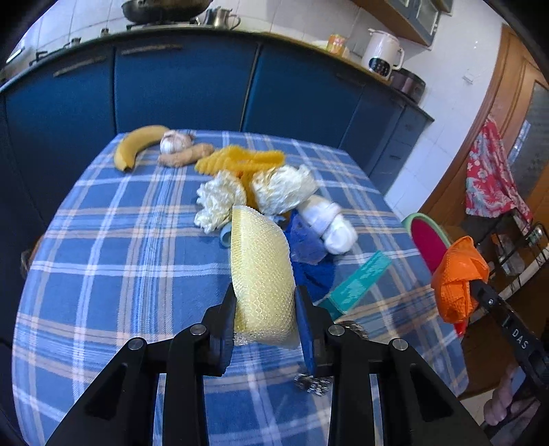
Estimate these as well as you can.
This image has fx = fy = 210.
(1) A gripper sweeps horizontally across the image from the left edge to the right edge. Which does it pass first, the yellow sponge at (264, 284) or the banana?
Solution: the banana
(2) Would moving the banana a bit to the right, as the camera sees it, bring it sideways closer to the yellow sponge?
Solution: yes
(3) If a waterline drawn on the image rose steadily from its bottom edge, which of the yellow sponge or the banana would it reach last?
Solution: the banana
